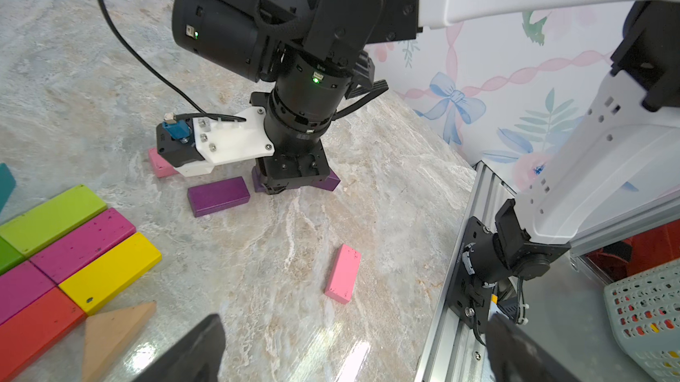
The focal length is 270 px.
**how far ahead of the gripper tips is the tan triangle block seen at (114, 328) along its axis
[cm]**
About 7 cm

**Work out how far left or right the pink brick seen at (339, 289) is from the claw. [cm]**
Left: 2 cm

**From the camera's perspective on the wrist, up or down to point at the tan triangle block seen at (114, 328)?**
Down

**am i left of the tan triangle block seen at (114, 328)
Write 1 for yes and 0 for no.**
0

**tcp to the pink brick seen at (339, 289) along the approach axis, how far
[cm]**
About 16 cm

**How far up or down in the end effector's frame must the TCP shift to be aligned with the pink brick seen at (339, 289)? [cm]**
Down: 17 cm

